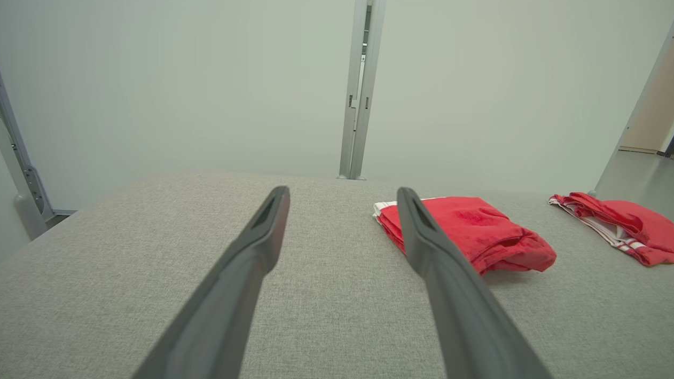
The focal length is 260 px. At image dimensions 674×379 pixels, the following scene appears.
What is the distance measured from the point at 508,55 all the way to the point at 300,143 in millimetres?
686

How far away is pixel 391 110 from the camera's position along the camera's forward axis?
2.641 ft

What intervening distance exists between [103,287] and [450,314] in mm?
337

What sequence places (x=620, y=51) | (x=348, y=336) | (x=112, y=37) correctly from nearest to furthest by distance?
(x=348, y=336) < (x=112, y=37) < (x=620, y=51)

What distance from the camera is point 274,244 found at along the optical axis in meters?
0.084

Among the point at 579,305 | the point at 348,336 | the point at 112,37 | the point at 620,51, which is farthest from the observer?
the point at 620,51

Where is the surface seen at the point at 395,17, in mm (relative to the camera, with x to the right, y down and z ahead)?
(161, -474, 693)

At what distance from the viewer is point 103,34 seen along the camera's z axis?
64.9cm

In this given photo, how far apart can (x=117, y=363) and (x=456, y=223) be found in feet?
1.171

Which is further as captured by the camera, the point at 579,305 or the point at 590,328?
the point at 579,305

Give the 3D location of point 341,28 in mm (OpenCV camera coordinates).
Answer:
(13, -445, 694)

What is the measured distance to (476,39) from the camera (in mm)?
730

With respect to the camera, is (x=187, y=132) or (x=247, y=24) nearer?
(x=247, y=24)

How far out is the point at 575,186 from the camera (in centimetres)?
98.2

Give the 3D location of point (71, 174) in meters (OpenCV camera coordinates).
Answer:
(-0.881, -0.048, 0.817)

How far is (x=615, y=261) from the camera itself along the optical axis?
0.365 metres

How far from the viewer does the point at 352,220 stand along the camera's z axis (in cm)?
39.4

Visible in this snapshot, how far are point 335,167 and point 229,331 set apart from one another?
0.830m

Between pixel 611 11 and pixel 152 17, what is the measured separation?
1.324 m

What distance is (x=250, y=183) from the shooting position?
1.599 feet

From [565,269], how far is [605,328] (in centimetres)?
8.5

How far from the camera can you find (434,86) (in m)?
0.782

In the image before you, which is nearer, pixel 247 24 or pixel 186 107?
pixel 247 24
